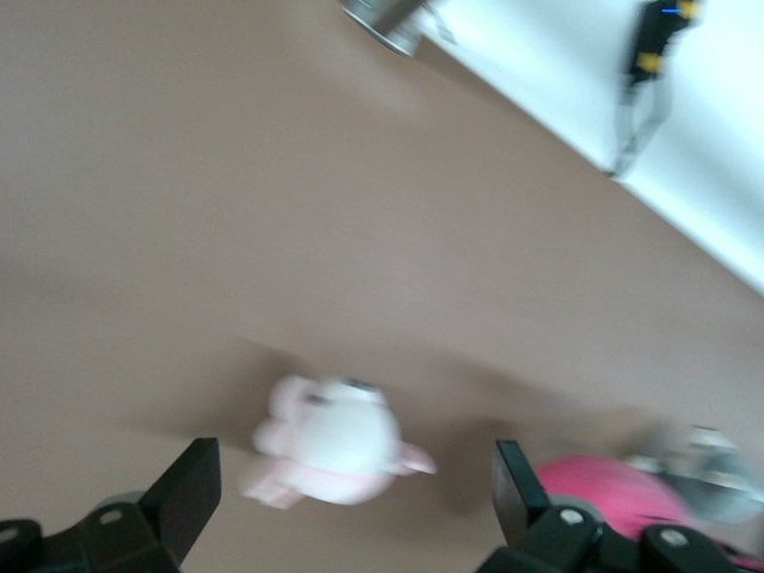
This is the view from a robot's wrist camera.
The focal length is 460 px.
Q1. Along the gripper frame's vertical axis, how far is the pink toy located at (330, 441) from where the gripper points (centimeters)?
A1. 8.5 cm down

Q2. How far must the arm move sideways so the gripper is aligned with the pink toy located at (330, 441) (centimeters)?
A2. 3.7 cm to the left

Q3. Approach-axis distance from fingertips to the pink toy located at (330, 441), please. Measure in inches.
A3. 8.7 in

